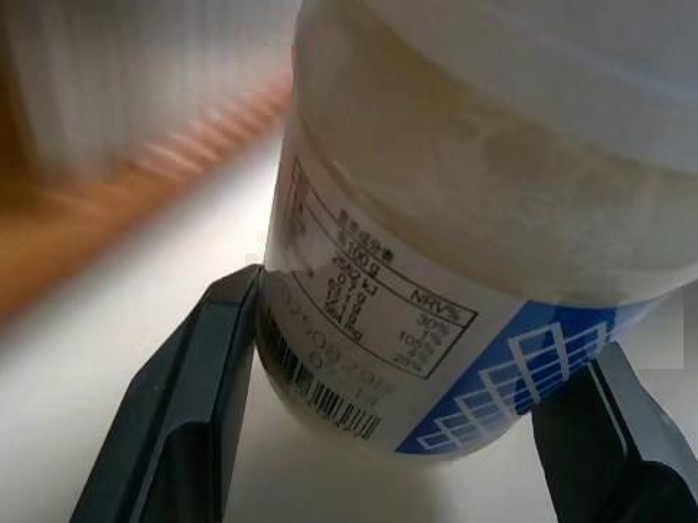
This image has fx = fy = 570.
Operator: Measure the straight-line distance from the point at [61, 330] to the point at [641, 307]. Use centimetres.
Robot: Roughly 13.3 cm.
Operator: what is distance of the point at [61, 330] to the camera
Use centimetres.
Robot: Roughly 14.3 cm.
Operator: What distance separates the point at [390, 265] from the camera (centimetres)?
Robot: Roughly 6.1 cm.
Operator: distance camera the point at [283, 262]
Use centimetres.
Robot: Roughly 7.6 cm.
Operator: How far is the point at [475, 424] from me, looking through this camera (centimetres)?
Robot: Roughly 7.8 cm.
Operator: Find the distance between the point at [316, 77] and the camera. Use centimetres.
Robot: Roughly 6.1 cm.
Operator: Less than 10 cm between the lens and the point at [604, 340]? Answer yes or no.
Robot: Yes.
